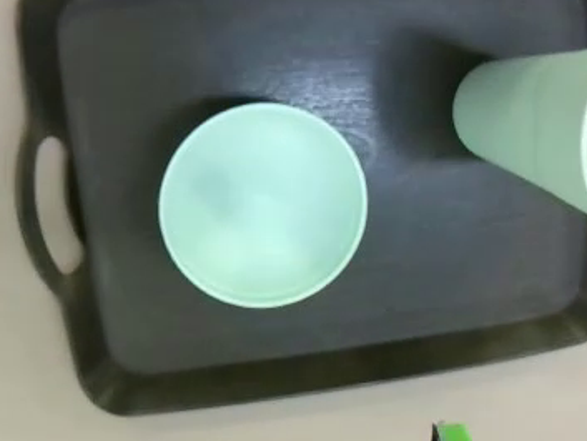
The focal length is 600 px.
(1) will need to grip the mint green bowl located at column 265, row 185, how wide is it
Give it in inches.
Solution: About 4.8 in, judging by the image.
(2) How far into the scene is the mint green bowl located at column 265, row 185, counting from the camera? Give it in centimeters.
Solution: The camera is 36.5 cm from the mint green bowl located at column 265, row 185.
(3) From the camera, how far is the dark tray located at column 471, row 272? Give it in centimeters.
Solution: Around 45.1 cm.
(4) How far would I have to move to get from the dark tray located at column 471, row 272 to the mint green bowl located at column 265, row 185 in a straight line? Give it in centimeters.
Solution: approx 19.4 cm
